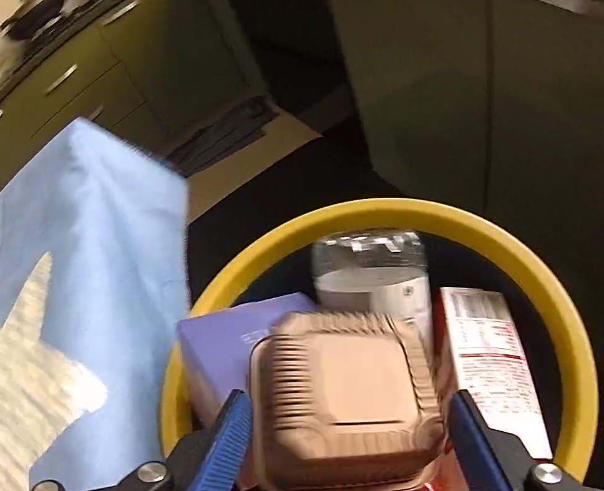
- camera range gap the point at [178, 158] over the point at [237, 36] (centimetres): 32.7
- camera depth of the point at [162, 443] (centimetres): 19.0
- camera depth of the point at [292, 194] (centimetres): 120.0
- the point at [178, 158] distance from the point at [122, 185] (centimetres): 136.9
